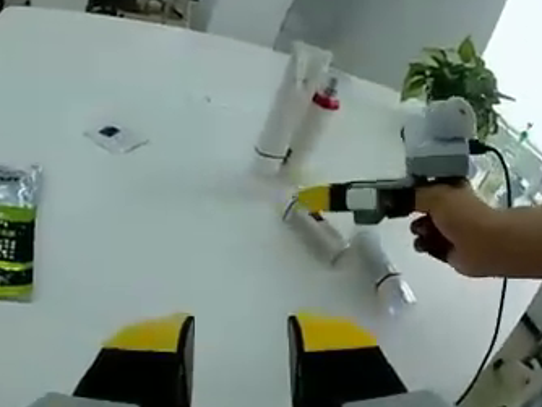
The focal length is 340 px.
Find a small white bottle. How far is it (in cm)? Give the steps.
Location: (323, 109)
Opposite edges: (291, 171), (337, 79)
Size in pixels = sqrt((337 - 291)^2 + (171 - 79)^2) = 103 px
True size ≈ 14.1 cm
Depth = focal length * true size / size in pixels = 340 * 14.1 / 103 = 46.5 cm
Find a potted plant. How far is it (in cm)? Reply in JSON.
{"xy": [445, 73], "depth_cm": 92.2}
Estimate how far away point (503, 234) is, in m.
0.220
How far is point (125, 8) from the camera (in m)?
2.936
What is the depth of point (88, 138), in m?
0.403
